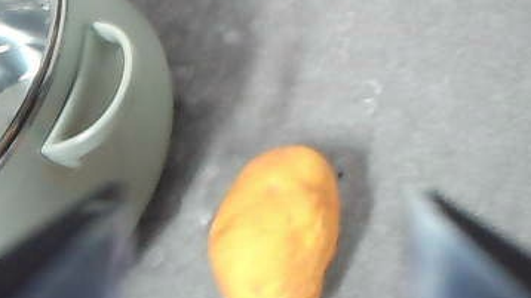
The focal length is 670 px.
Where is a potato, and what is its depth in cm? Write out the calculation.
Pixel: (276, 234)
Endpoints: (208, 238), (338, 238)
Span in the image = 338 - 208 = 130 px
True span: about 6.7 cm
Depth = focal length * true span / span in the image = 670 * 6.7 / 130 = 34.5 cm
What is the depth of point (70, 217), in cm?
11.0
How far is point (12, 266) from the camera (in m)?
0.092
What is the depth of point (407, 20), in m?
0.418
